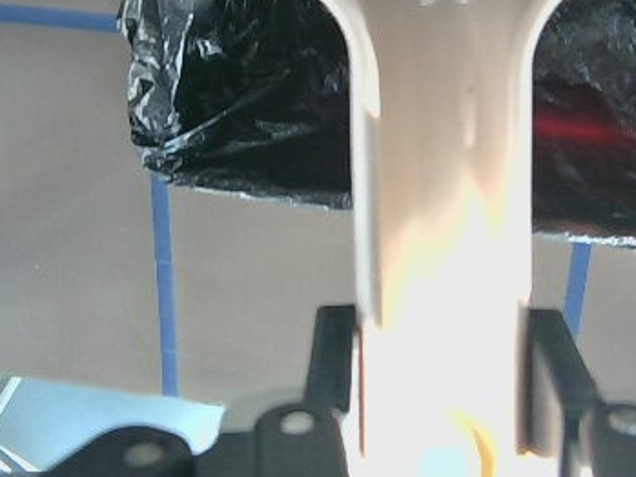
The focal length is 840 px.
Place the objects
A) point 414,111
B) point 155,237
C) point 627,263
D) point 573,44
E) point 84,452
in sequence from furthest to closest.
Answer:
point 155,237, point 627,263, point 573,44, point 414,111, point 84,452

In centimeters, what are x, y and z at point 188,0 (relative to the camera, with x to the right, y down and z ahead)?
(-5.5, -10.2, 36.0)

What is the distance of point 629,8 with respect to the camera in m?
0.332

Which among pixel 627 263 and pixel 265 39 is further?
pixel 627 263

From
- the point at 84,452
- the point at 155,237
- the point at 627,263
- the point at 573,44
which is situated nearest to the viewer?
the point at 84,452

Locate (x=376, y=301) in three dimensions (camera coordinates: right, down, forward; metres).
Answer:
(0.010, 0.011, 0.144)

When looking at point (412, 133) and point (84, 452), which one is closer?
point (84, 452)

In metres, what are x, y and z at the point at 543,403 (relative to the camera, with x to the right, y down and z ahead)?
(0.035, 0.026, 0.132)

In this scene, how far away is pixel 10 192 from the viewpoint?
1.668 ft

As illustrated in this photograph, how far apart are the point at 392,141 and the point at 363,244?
19 mm

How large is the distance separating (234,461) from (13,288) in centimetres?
45.7

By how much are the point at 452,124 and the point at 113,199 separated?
0.383 meters

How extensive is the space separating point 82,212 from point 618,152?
0.306m

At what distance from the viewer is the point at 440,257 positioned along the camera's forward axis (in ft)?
0.462

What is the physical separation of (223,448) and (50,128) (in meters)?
0.409

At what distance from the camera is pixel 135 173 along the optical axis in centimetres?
48.5

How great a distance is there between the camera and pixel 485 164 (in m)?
0.137

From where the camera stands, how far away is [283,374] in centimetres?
51.6

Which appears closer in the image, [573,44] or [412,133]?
[412,133]

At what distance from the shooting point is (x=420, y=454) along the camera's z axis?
0.147 metres

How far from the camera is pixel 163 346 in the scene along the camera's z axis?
528 mm

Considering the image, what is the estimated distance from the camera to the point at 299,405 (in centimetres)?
11.7

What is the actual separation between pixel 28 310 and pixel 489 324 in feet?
1.469
